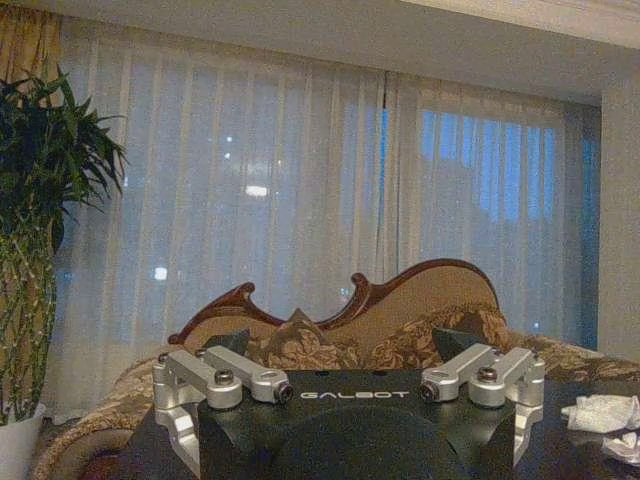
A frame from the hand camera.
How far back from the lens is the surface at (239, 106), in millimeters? I'd estimate 2577mm.
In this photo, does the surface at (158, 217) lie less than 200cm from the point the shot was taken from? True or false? false
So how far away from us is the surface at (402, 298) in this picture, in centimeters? I'd say 205.2cm.
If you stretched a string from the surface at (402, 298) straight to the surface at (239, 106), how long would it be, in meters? Close to 1.614m.
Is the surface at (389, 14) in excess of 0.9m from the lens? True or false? true
